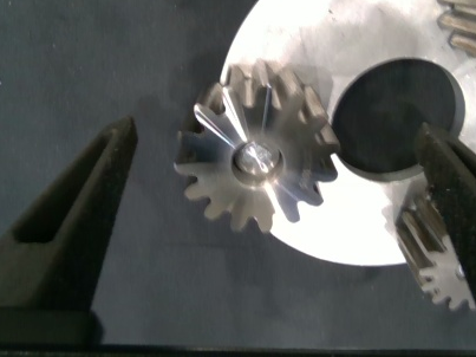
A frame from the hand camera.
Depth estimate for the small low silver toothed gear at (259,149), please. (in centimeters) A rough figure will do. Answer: 12 centimetres
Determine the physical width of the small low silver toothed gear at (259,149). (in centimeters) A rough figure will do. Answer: 5 centimetres
